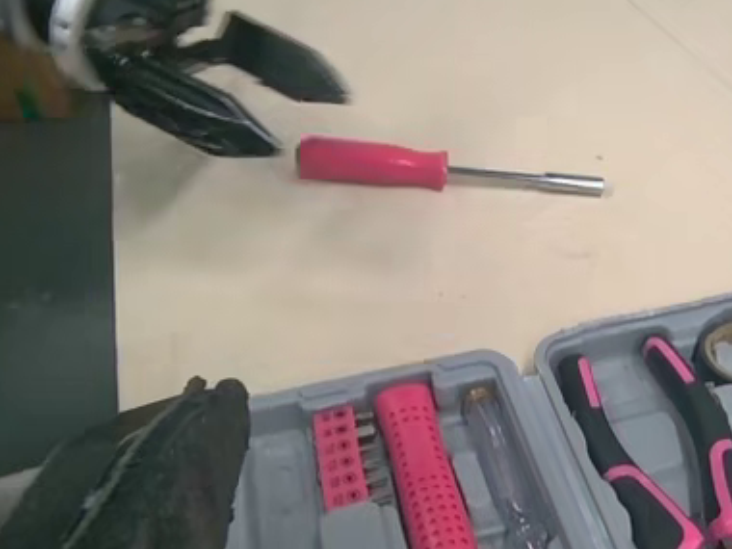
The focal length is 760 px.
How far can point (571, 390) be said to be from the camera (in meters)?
0.289

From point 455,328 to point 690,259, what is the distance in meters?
0.119

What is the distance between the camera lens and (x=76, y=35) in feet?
1.167

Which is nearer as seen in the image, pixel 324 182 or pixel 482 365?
pixel 482 365

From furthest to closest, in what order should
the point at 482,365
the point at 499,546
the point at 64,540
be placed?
the point at 482,365, the point at 499,546, the point at 64,540

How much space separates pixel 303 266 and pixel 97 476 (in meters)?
0.307

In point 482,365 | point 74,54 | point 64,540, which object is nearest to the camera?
point 64,540

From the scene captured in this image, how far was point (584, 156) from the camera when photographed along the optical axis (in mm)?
418

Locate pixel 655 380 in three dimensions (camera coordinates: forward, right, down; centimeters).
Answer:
(29.9, 11.9, 4.3)

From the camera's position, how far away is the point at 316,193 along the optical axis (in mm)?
418

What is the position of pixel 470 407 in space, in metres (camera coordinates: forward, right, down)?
(0.293, 0.041, 0.052)

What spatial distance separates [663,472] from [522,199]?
174 millimetres

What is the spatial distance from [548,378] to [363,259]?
0.391 ft

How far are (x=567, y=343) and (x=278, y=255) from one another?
0.152 metres

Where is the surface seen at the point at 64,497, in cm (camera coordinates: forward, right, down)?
(6.6, -2.5, 1.9)

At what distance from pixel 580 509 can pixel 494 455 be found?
40 mm

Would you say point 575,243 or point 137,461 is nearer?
point 137,461

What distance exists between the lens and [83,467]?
0.233 ft

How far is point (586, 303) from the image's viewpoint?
1.090 feet

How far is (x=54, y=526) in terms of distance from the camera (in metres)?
0.062

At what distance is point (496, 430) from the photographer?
281 mm

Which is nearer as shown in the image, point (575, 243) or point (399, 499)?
point (399, 499)

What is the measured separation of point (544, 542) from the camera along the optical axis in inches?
9.76
